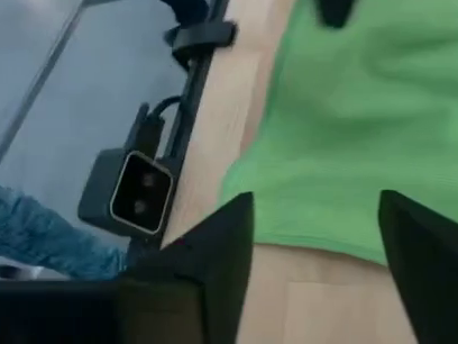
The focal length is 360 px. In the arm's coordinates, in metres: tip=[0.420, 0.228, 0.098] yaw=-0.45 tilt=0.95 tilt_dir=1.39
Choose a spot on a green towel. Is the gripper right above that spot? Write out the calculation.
Green towel: at (457, 102)
Going straight down, the gripper lands at: (366, 275)
Offset right in the image ≈ 0.067 m
Offset up in the image ≈ 0.098 m
Image right, in the arm's axes = (cos(yaw), sin(yaw)) = (cos(-0.45), sin(-0.45)) = (0.900, -0.435)
Image up, in the arm's axes = (-sin(yaw), cos(yaw)) = (0.435, 0.900)
Move = offset right * image right + offset up * image up = 0.067 * (0.900, -0.435) + 0.098 * (0.435, 0.900) = (0.103, 0.059) m
New position = tip + move = (0.420, 0.228) + (0.103, 0.059) = (0.523, 0.287) m
Distance to move = sqrt(0.103^2 + 0.059^2) = 0.119 m
Lined up (within 0.02 m)? 0.119 >= 0.02, so no
